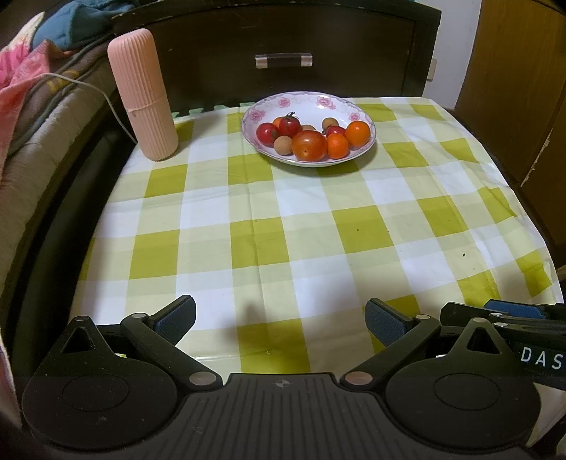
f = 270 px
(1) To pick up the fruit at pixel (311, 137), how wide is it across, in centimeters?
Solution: 4.2 cm
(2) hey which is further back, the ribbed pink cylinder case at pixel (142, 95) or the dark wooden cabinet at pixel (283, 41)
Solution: The dark wooden cabinet
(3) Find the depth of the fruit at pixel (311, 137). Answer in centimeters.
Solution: 29.6 cm
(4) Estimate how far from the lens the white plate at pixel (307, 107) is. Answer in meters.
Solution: 0.388 m
